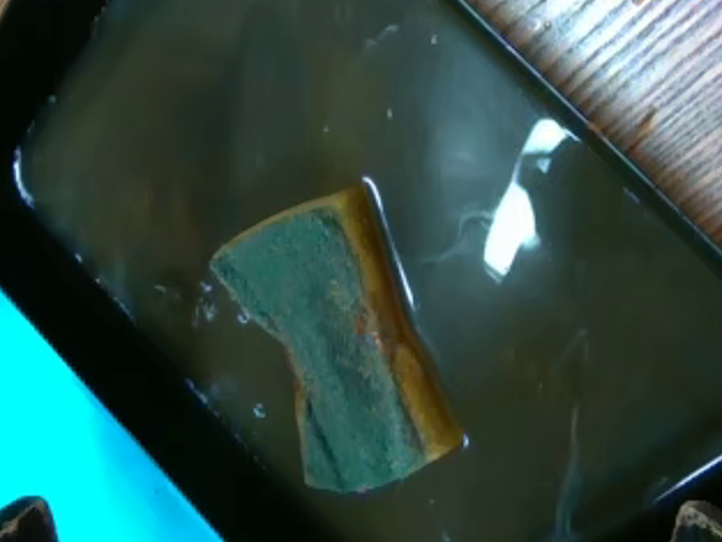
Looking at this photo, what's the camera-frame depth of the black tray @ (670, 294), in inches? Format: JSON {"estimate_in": 8.7}
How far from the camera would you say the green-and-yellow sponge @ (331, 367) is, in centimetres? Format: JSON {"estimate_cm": 24.6}
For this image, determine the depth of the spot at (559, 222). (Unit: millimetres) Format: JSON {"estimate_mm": 229}
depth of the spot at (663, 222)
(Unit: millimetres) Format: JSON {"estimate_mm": 218}
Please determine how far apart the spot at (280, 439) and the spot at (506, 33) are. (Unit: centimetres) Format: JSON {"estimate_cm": 16.7}
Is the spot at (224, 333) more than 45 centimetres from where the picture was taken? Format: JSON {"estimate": false}
